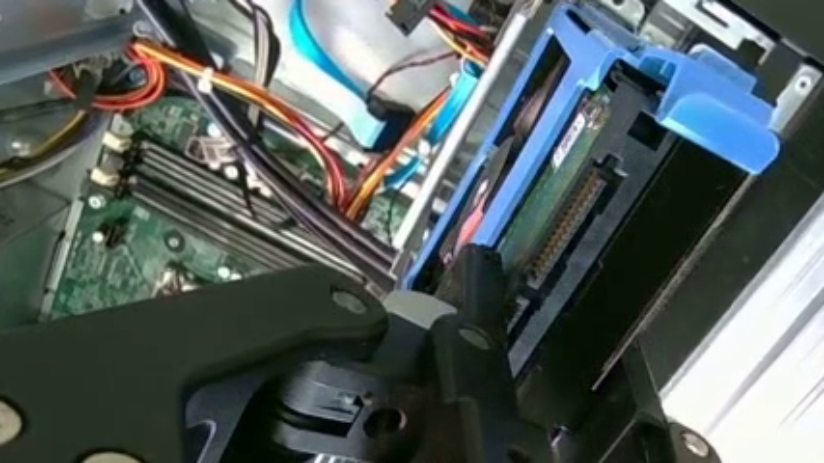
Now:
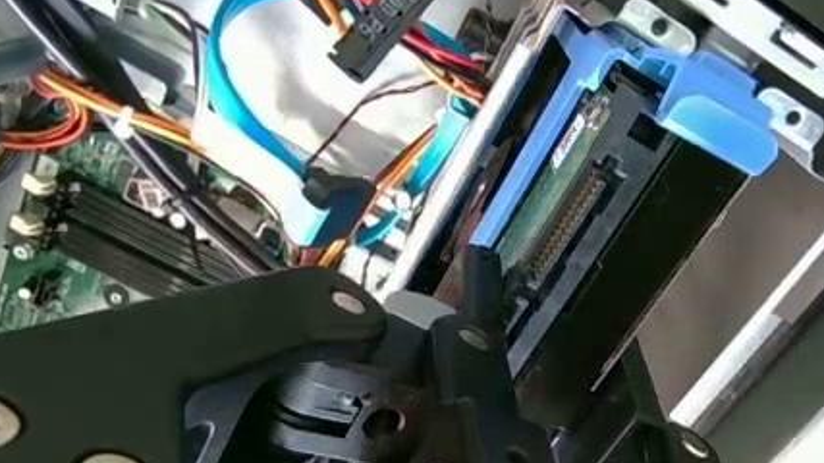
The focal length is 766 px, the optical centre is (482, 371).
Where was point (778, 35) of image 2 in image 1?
[701, 4]
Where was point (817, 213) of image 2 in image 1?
hidden
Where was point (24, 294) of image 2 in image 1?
[97, 237]
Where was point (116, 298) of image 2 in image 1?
[174, 242]
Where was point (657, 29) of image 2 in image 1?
[616, 0]
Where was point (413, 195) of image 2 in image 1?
[432, 144]
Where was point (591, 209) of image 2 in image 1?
moved
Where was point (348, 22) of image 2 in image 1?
out of view
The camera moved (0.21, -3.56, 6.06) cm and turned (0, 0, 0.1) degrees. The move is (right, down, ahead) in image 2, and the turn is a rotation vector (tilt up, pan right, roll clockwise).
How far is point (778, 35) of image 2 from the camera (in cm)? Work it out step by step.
Match in image 1: (701, 4)
Lens distortion: small
With the camera's turn undone = (701, 4) rotated by (0, 0, -0.1) degrees = (700, 4)
Disparity in x = 700 - 778 = -78 px
Pixels from centre = 700 - 482 = 218 px
Depth = (focal length · move right - pixels from centre · move ahead) / disparity = (766 · 0.21 - 218 · 6.06) / (-78) = (160.86 - 1321.08) / (-78) = -1160.22 / (-78) = 14.9 cm
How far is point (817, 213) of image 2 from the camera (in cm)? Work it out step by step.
Match in image 1: hidden, so can't triangulate
Depth ≈ 18.6 cm
